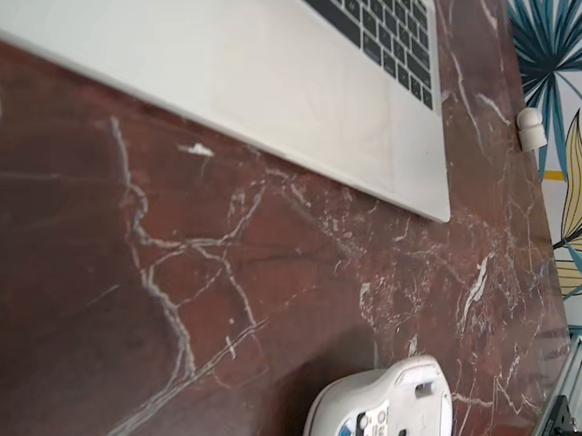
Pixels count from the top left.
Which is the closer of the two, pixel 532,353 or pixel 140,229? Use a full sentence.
Of pixel 532,353 and pixel 140,229, the lower depth value goes to pixel 140,229.

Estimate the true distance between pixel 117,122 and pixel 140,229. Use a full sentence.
The distance from pixel 117,122 to pixel 140,229 is 3.8 cm.

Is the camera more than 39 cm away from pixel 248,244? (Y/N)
N

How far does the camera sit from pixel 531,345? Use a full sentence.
The distance from the camera to pixel 531,345 is 44.9 cm.

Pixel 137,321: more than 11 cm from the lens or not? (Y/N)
Y

